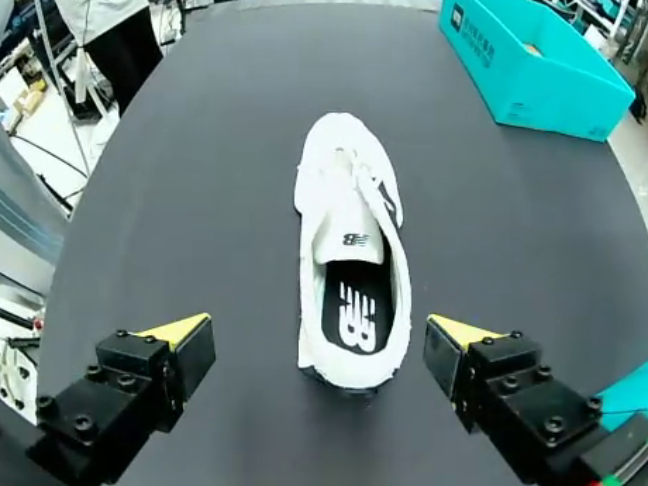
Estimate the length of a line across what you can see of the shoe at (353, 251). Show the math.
Physical size ~ 7.7 cm
Edge pixels: (300, 253), (403, 250)
Apparent size = sqrt((403 - 300)**2 + (253 - 250)**2) = 103 px
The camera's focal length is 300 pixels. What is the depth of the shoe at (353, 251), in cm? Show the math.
Depth = focal length * physical size / apparent size = 300 * 7.7 / 103 = 22.4 cm
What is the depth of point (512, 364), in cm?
6.1
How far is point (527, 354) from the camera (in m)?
0.06
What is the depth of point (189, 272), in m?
0.30
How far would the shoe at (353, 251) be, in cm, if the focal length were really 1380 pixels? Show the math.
Depth = focal length * physical size / apparent size = 1380 * 7.7 / 103 = 103.2 cm
